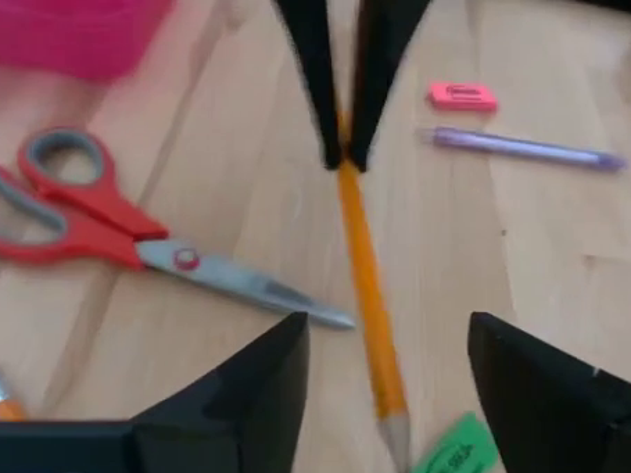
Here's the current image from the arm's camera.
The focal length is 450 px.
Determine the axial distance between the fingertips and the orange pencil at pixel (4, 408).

About 1.3 in along the axis.

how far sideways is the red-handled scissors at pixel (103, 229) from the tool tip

4.6 in to the left.

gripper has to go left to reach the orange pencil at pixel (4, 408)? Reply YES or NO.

YES.

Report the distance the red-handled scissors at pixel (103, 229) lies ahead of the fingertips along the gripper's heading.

Approximately 3.7 in.

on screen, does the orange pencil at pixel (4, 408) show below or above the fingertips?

In the picture, the orange pencil at pixel (4, 408) is below the fingertips.

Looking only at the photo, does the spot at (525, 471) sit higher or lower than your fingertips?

The spot at (525, 471) is lower in the photo.

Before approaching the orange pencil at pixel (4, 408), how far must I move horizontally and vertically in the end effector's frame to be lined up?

Go 5.2 in to the left and 2.0 in down.

